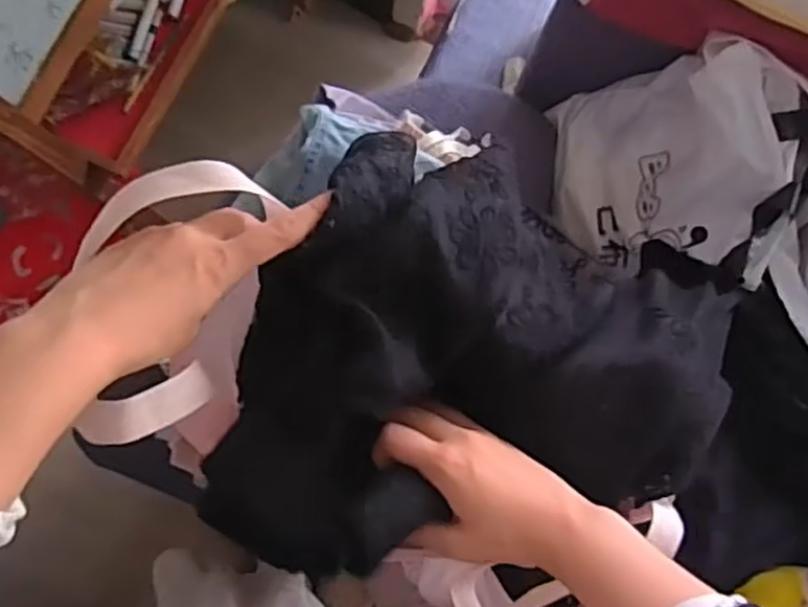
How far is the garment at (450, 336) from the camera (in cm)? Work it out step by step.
Edges: (240, 354), (725, 354)
Physical span ~ 30.1 cm
Span in the image = 725 - 240 = 485 px
Focal length ~ 750 px
Distance from the camera = focal length * physical span / span in the image = 750 * 30.1 / 485 = 46.5 cm
